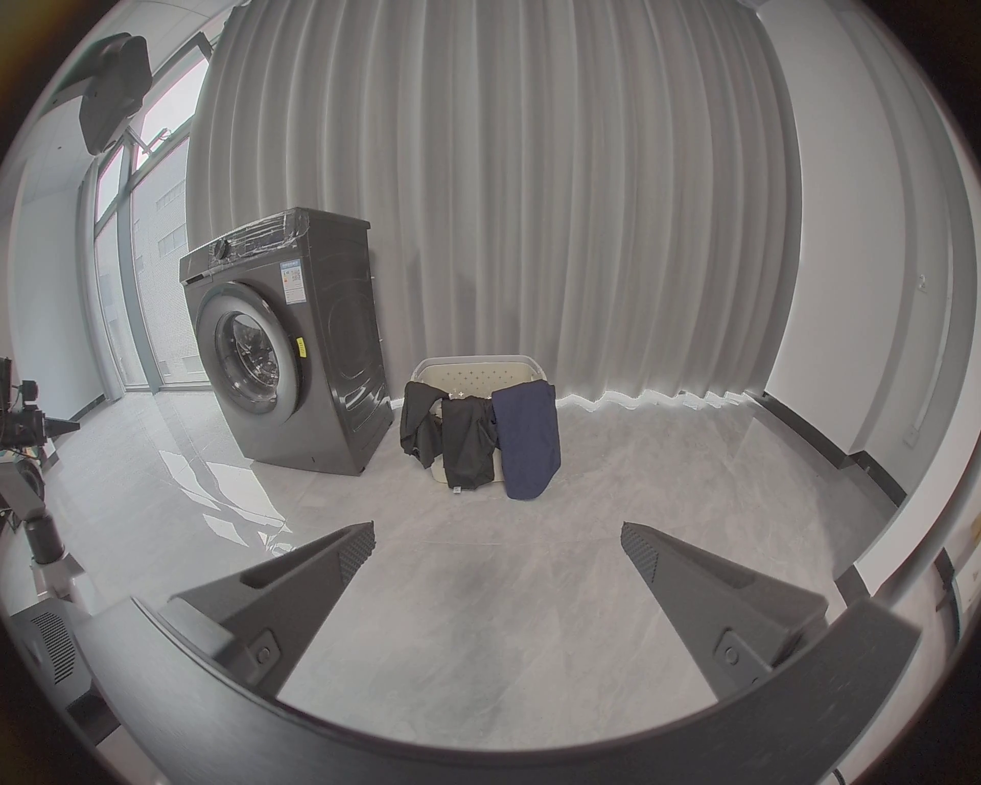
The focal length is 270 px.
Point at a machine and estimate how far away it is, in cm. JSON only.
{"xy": [281, 298], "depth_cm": 56.8}
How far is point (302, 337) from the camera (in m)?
0.618
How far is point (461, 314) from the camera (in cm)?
117.9
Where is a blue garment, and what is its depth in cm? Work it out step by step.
Pixel: (526, 413)
Edges: (499, 445), (558, 436)
Apparent size = √((558 − 499)² + (445 − 436)²) = 60 px
Actual size ≈ 16.6 cm
Distance from the camera = focal length × actual size / apparent size = 270 × 16.6 / 60 = 74.7 cm
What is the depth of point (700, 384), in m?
1.264
